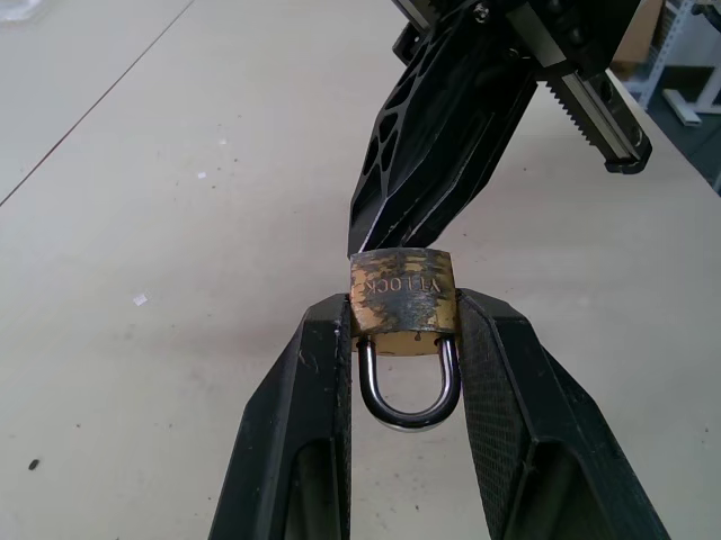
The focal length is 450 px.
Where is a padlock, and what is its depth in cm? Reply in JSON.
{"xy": [401, 286], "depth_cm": 9.3}
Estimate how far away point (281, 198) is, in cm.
23.9
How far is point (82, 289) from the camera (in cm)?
19.6
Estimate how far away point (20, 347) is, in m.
0.175
